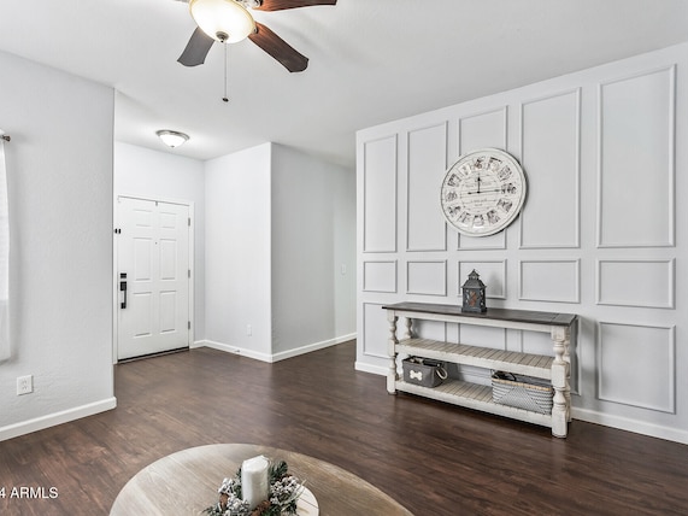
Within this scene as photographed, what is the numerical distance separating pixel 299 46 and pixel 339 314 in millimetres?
3803

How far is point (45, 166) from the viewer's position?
2.86 meters

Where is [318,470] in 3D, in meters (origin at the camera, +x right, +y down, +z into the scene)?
(-0.10, 0.82, 1.45)

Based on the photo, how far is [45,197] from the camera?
2853 mm

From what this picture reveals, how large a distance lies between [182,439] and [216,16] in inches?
102

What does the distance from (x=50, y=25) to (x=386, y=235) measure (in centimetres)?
304

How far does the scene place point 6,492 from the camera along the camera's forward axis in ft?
6.84

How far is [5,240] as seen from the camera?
2616 millimetres

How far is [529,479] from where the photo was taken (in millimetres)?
2068

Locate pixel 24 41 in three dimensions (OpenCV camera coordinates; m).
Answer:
(-2.12, -1.44, 2.57)

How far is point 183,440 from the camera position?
2.62 metres

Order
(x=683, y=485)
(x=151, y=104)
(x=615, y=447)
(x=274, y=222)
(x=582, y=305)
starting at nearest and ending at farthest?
(x=683, y=485) → (x=615, y=447) → (x=582, y=305) → (x=151, y=104) → (x=274, y=222)

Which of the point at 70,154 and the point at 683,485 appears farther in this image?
the point at 70,154

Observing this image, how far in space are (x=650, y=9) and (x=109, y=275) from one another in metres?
4.23

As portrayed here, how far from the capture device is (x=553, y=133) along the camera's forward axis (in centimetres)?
296

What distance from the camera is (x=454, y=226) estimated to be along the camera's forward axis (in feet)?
11.3

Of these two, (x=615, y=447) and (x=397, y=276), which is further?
(x=397, y=276)

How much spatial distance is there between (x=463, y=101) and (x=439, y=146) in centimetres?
44

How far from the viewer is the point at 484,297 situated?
10.0 ft

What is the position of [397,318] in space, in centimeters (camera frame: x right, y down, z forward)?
(50, 57, 348)

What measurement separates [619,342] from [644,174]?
1.23m

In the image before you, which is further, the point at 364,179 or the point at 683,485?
the point at 364,179

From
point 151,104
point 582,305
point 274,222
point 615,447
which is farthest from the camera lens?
point 274,222
